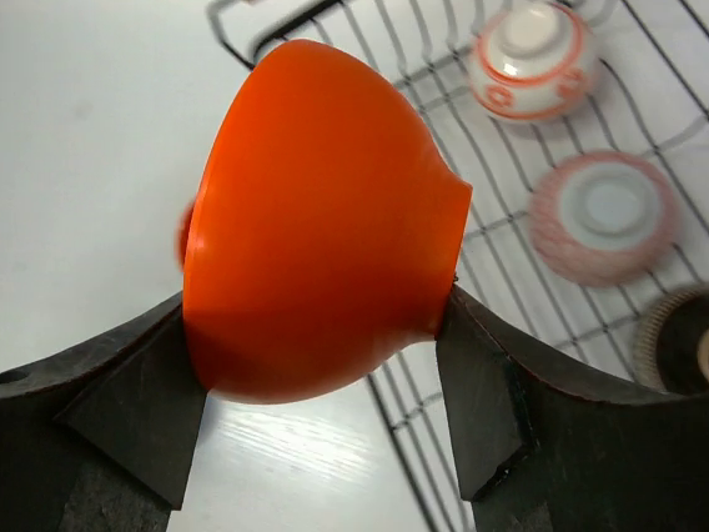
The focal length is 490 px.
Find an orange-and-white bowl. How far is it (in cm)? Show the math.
Position in the image: (531, 63)
Edge pixels: (469, 71), (597, 52)
Span in pixels = √((597 - 469)² + (71 - 52)²) = 129 px
True span ≈ 10.4 cm
Distance from the camera = focal length × true span / span in pixels = 490 × 10.4 / 129 = 39.5 cm
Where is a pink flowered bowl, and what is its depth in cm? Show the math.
Position in the image: (603, 210)
Edge pixels: (603, 151), (603, 286)
Span in pixels = 286 - 151 = 135 px
True span ≈ 10.7 cm
Distance from the camera = focal length × true span / span in pixels = 490 × 10.7 / 135 = 38.8 cm
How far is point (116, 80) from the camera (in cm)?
64.9
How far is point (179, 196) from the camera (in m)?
0.579
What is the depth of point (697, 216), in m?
0.403
